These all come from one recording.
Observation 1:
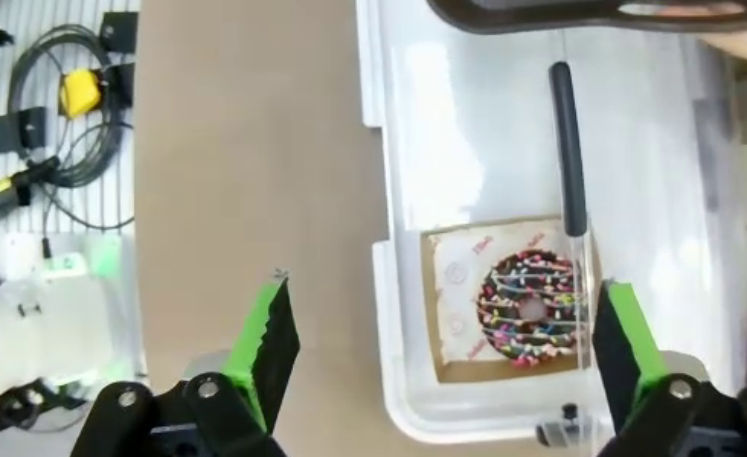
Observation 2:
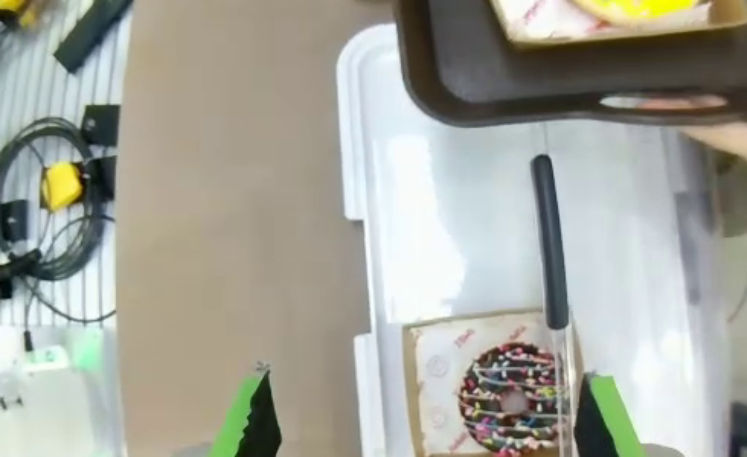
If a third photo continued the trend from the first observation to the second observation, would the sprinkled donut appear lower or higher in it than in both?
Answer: Lower.
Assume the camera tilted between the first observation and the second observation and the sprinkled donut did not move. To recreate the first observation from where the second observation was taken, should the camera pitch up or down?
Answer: Down.
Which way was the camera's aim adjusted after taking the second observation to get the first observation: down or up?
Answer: Down.
